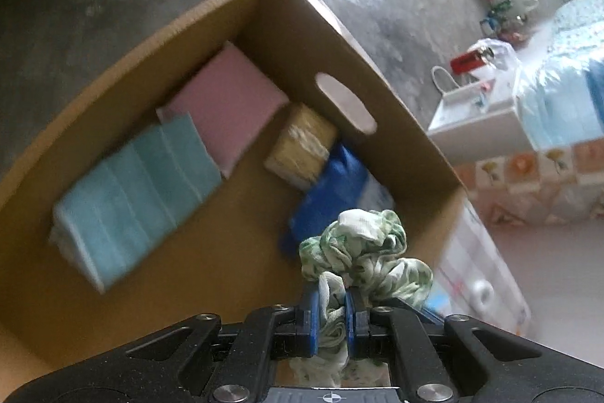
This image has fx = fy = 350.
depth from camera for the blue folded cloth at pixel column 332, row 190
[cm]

It's about 31.3 centimetres away.

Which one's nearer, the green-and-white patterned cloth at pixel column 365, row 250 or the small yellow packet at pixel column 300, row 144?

Looks like the green-and-white patterned cloth.

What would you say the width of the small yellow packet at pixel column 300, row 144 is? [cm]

Close to 5.3 centimetres.

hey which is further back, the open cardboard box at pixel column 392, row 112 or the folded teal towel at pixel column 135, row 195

Looks like the open cardboard box.

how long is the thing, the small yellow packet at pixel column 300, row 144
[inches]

Around 3.0 inches long.

